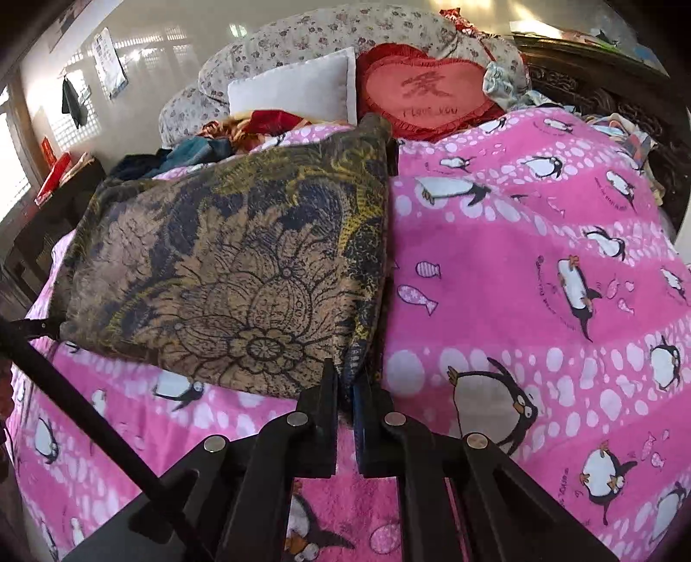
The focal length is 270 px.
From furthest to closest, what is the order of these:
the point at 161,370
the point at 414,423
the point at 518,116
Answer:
1. the point at 518,116
2. the point at 161,370
3. the point at 414,423

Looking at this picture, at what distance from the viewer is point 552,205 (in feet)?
0.634

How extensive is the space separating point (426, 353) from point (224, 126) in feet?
2.499

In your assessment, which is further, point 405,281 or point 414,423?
point 405,281

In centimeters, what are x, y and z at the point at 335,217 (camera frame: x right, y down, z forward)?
(-0.3, -4.2, 13.5)

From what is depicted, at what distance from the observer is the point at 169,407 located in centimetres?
13.3

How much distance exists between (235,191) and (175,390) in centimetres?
14.0

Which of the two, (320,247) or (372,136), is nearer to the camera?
(320,247)

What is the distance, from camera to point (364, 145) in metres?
0.150

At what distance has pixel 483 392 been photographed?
0.107 metres

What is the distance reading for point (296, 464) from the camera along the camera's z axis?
0.211ft

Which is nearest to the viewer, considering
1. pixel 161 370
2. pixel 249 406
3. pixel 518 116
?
pixel 249 406

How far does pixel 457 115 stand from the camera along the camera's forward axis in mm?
442

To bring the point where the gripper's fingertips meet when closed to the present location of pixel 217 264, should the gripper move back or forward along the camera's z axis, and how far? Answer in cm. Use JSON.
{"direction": "forward", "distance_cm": 2.4}

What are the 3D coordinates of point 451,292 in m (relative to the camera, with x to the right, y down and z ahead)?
(0.060, -0.003, 0.134)

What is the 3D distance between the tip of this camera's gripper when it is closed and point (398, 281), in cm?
5.8

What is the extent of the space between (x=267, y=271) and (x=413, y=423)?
10.8 centimetres

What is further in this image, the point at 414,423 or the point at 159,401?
the point at 159,401

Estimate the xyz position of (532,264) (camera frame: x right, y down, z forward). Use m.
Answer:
(0.114, -0.020, 0.128)

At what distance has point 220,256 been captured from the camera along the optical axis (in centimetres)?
15.4

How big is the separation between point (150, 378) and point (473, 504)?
19.8cm

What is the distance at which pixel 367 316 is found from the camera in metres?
0.121

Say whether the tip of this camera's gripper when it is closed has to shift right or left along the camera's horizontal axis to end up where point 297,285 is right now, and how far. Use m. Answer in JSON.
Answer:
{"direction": "left", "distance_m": 0.024}

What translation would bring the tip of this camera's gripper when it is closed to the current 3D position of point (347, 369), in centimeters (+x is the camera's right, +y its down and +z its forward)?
(0.1, -0.6, -2.0)

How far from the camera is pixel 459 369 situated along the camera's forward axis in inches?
4.52

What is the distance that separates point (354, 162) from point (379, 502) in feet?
0.573

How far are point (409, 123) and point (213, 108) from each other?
649 millimetres
